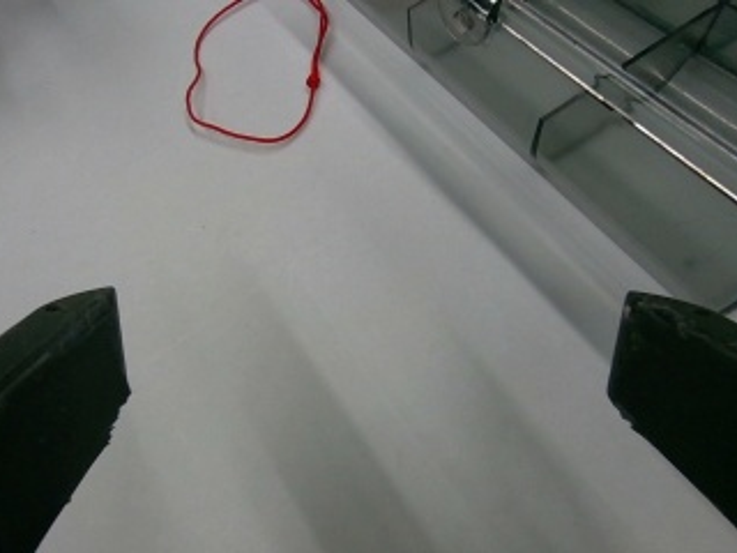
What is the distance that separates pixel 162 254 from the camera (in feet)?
0.53

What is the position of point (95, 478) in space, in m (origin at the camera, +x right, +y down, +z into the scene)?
(-0.076, 0.056, 0.133)

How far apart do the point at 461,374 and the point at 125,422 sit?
0.10 metres

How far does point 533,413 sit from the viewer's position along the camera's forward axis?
13.0 centimetres

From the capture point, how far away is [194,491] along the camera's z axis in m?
0.13

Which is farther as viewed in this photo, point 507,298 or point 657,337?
point 507,298

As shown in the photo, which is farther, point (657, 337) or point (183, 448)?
point (183, 448)

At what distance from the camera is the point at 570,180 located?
155 mm

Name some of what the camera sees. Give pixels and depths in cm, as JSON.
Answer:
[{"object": "box", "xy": [641, 127], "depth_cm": 16.0}]

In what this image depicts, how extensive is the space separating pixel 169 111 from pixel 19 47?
0.10 metres

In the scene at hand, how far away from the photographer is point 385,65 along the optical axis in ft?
0.61

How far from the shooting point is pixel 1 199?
0.590ft

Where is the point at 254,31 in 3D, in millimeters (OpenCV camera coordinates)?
(-47, -101, 201)

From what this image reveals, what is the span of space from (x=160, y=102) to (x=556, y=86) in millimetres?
146

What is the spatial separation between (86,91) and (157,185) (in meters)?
0.07

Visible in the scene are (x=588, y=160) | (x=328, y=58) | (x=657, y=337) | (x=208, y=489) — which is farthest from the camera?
(x=328, y=58)

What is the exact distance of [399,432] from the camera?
13.1 cm

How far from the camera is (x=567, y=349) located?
135 millimetres
